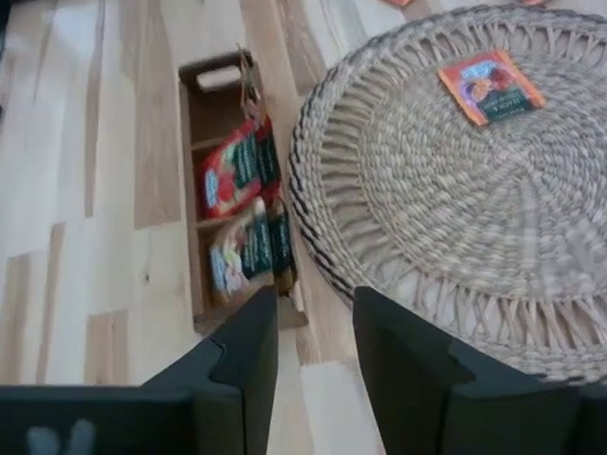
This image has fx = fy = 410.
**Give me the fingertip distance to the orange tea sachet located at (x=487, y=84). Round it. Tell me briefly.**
Right now, the orange tea sachet located at (x=487, y=84) is 0.36 m from the gripper tips.

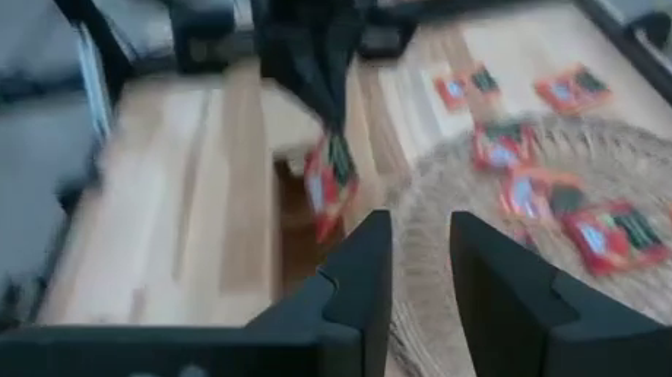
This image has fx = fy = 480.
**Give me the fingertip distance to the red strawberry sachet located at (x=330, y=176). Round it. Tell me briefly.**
Right now, the red strawberry sachet located at (x=330, y=176) is 0.23 m from the gripper tips.

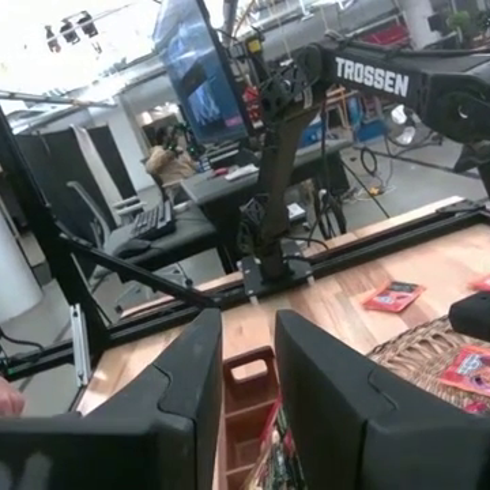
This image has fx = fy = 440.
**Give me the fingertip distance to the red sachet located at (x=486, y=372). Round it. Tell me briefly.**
Right now, the red sachet located at (x=486, y=372) is 0.43 m from the gripper tips.

